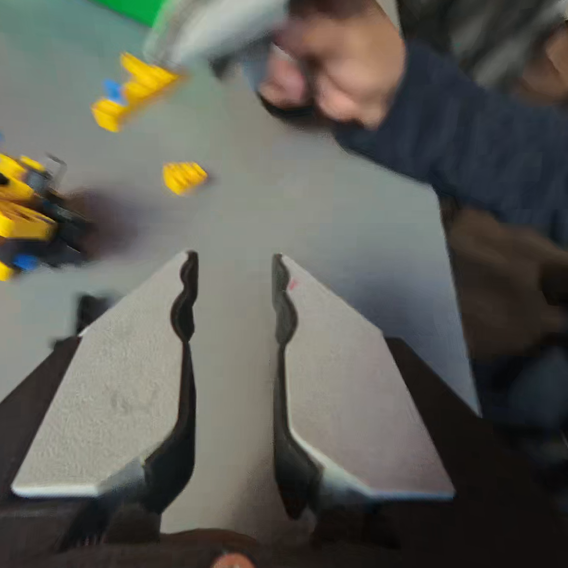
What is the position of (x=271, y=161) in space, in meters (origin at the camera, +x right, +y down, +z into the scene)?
(-0.012, -0.093, 0.312)

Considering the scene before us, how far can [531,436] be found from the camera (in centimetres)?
30.8

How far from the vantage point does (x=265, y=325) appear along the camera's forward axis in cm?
22.2

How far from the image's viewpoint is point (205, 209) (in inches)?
10.08

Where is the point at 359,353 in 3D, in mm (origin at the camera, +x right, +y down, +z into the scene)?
(16, 15, 92)

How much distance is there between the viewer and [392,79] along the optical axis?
294 mm

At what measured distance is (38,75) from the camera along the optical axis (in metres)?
0.269

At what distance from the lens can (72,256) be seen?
6.89 inches

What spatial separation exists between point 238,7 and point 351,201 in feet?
0.528

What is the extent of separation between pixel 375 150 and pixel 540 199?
0.516 ft

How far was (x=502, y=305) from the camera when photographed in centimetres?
165.1

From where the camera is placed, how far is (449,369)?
0.256 meters

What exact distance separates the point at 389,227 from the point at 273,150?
106mm

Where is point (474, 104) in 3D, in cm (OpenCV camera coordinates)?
(14.9, -14.4, 35.5)

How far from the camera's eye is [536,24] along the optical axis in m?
0.942
